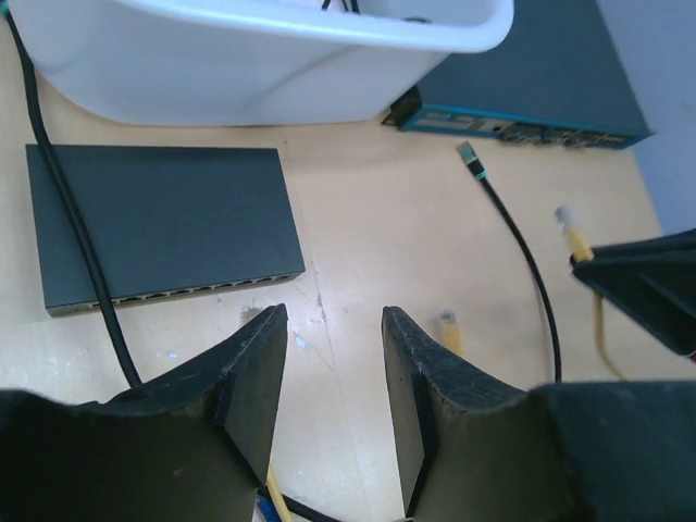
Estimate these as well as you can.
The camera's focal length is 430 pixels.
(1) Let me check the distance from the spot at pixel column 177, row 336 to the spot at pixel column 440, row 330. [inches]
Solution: Just about 8.7in.
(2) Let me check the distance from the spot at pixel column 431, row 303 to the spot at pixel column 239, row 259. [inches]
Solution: Just about 7.2in.
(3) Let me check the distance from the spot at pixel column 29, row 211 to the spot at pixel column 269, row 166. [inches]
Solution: Just about 6.0in.
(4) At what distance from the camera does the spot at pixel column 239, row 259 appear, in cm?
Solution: Roughly 28.8cm.
